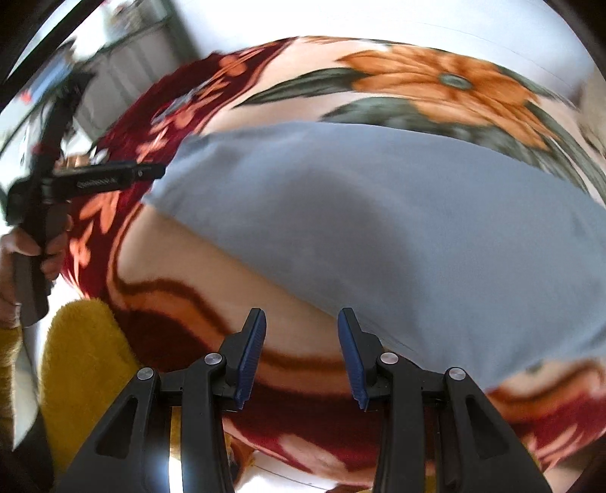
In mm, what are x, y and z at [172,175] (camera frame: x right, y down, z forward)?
(-173, -105, 260)

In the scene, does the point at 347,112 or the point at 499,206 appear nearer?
the point at 499,206

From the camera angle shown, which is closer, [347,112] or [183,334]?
[183,334]

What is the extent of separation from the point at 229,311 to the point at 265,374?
0.06 m

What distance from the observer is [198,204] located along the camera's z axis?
21.7 cm

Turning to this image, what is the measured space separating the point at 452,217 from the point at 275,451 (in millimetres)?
247

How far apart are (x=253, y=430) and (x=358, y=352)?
0.480ft

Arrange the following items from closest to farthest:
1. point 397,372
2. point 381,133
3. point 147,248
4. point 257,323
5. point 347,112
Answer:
point 397,372 < point 257,323 < point 381,133 < point 147,248 < point 347,112

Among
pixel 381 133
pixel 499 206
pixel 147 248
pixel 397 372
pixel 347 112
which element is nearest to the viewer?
pixel 397 372

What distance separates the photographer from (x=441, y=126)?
21.1 centimetres

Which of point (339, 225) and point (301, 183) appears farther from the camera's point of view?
point (301, 183)

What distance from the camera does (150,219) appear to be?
0.775ft

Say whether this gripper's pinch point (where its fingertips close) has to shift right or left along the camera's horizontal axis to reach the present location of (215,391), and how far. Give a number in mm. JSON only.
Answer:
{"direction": "left", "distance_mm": 31}

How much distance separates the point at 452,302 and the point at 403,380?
9.3 cm

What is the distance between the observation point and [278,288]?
17.0 cm

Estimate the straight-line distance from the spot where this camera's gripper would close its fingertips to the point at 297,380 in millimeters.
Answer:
56

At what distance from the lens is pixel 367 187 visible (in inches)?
6.68

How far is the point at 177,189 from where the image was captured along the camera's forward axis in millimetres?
242

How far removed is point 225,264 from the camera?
18.7 cm

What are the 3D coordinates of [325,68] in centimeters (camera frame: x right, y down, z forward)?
(4.6, -39.8, 38.0)

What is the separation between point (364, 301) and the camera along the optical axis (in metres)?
0.15

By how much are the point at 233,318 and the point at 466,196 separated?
0.685 ft

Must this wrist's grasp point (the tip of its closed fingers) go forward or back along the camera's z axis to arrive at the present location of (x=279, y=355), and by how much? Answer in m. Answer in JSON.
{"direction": "forward", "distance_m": 0.024}

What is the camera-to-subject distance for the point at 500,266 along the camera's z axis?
125 mm

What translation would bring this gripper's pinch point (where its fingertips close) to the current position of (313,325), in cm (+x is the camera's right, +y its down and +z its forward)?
(0.6, 1.3, 2.7)

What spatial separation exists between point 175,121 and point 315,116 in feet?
1.09

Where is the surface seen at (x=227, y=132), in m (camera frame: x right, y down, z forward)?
(-0.104, -0.168, 0.276)
